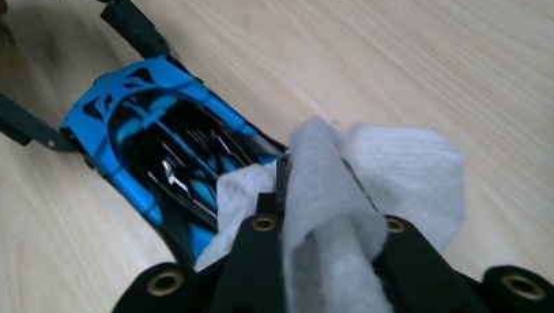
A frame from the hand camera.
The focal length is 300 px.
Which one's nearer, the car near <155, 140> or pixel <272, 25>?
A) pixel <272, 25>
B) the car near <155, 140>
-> B)
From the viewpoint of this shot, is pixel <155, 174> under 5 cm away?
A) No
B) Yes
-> A)
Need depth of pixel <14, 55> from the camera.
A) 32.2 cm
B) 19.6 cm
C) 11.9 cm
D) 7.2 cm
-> B)
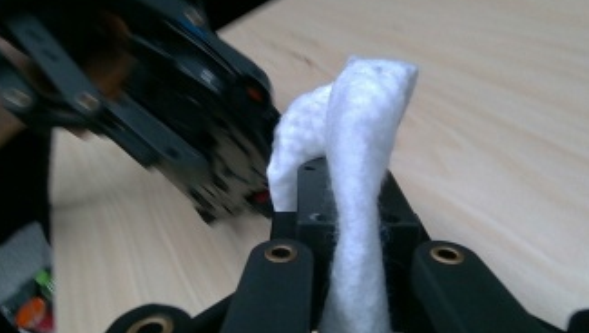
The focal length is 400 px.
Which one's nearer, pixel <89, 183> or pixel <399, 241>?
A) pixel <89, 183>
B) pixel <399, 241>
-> B)
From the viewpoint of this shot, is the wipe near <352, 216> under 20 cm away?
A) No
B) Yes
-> B)
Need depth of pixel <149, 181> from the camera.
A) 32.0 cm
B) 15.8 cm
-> A)
